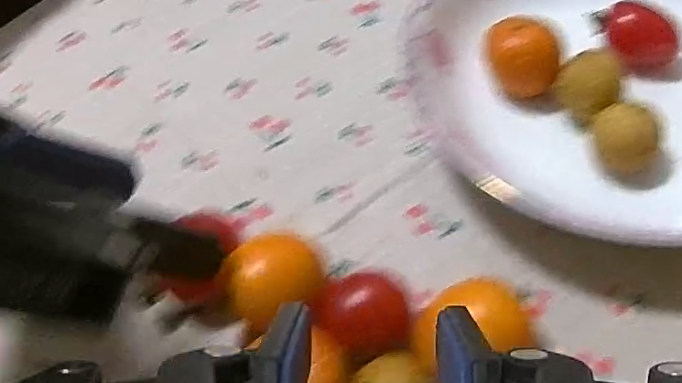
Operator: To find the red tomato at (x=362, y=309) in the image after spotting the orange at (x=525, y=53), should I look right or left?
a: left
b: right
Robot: a: left
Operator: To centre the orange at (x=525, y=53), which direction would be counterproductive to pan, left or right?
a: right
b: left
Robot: b: left
